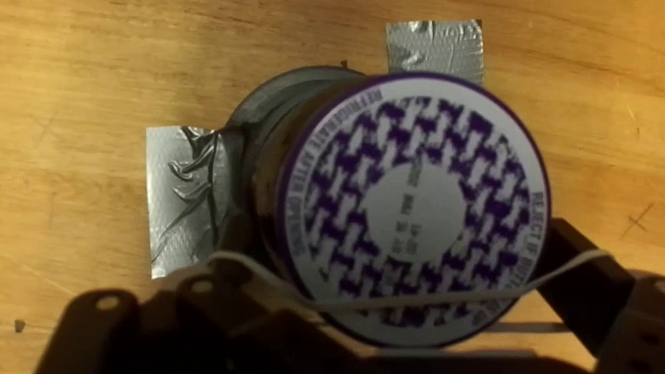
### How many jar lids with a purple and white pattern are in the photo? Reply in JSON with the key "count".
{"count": 1}

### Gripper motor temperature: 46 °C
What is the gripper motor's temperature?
The gripper motor is at 46 °C.

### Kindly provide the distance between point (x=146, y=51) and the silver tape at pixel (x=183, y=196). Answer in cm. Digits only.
6.7

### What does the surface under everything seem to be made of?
Light brown wood

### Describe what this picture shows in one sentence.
A jar with a purple and white patterned lid stands between dark gripper fingers, above a wooden surface with pieces of silver tape on it.

